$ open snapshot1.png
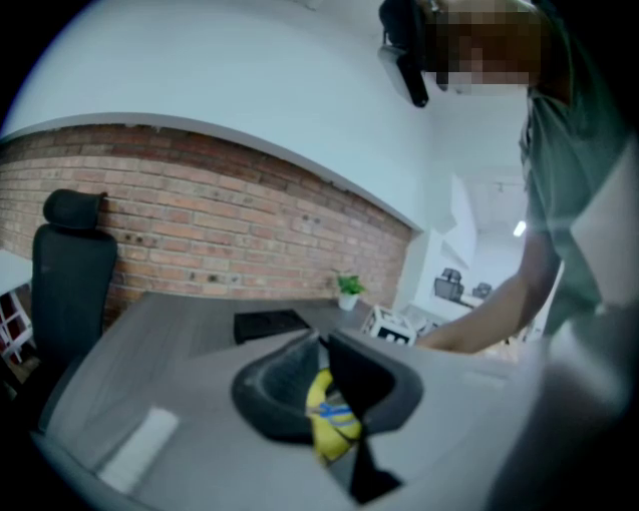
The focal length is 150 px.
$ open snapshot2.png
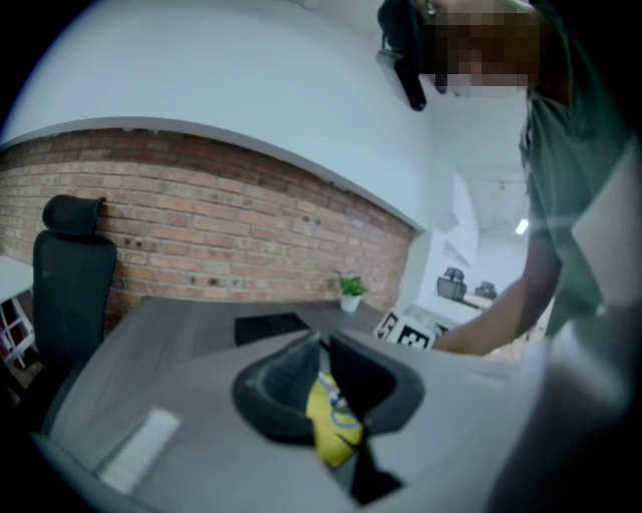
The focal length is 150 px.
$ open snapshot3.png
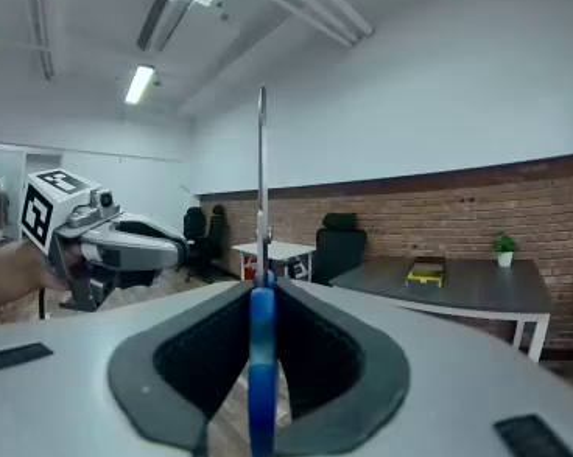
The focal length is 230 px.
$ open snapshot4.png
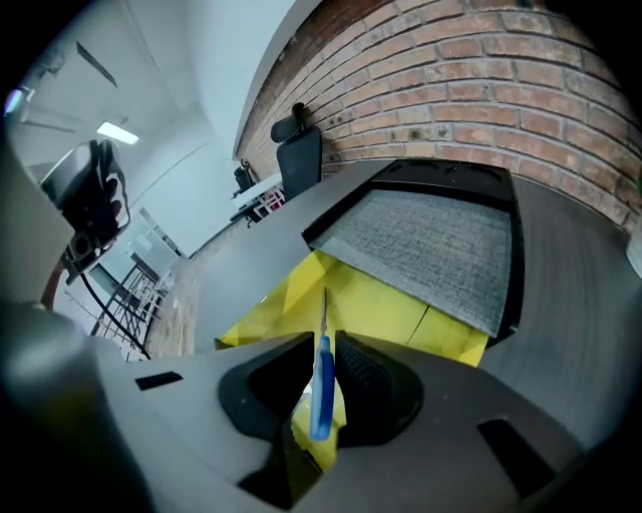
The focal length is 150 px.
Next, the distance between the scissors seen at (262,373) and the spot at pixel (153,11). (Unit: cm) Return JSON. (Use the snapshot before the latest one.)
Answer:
{"answer_cm": 225.7}
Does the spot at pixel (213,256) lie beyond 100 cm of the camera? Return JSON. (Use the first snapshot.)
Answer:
{"answer": false}
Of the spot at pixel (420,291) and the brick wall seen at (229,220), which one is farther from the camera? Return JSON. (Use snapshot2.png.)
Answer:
{"answer": "spot at pixel (420,291)"}
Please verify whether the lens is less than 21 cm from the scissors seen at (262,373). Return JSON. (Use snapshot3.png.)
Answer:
{"answer": true}
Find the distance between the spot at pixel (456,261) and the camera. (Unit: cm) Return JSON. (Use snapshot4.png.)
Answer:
{"answer_cm": 9.8}
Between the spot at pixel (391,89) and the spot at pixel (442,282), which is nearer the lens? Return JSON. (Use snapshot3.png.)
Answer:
{"answer": "spot at pixel (442,282)"}
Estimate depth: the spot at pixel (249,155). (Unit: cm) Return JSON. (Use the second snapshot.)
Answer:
{"answer_cm": 53.1}
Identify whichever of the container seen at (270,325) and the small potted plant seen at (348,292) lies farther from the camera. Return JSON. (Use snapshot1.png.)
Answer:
{"answer": "small potted plant"}
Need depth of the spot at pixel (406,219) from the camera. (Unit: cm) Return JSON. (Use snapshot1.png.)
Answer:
{"answer_cm": 105.8}
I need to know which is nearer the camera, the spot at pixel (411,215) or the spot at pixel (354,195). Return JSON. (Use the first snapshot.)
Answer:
{"answer": "spot at pixel (354,195)"}
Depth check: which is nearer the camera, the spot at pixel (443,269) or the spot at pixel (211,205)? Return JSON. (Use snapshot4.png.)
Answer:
{"answer": "spot at pixel (443,269)"}
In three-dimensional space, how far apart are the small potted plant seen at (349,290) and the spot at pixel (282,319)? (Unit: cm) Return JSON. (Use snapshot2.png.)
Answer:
{"answer_cm": 42.4}
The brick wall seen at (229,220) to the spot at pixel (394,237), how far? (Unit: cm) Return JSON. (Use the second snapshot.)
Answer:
{"answer_cm": 112.8}
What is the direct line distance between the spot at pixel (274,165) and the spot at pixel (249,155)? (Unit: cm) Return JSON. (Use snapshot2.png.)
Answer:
{"answer_cm": 11.6}
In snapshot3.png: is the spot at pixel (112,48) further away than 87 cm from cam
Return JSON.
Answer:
{"answer": true}
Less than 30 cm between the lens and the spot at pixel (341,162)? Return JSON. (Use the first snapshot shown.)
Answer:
{"answer": false}
